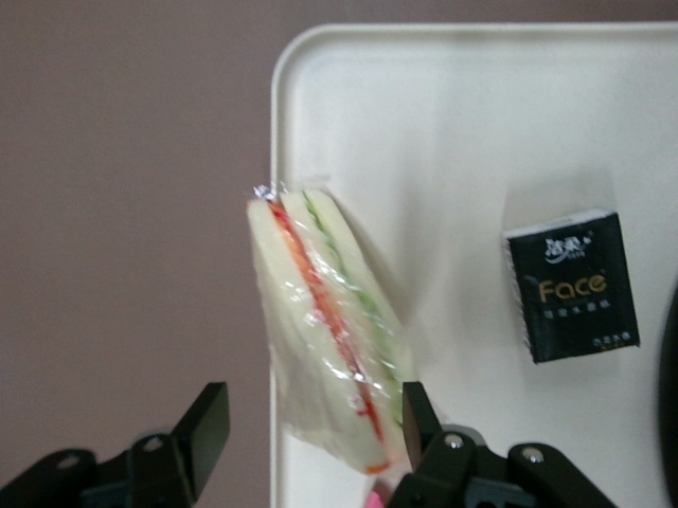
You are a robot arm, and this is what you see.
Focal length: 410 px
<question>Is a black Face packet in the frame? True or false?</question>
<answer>True</answer>
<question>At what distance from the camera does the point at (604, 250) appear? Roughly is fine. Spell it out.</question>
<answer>Eight inches</answer>
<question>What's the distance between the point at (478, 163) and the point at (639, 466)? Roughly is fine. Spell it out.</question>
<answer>Eight inches</answer>
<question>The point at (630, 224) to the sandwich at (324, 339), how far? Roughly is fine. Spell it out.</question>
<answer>Seven inches</answer>
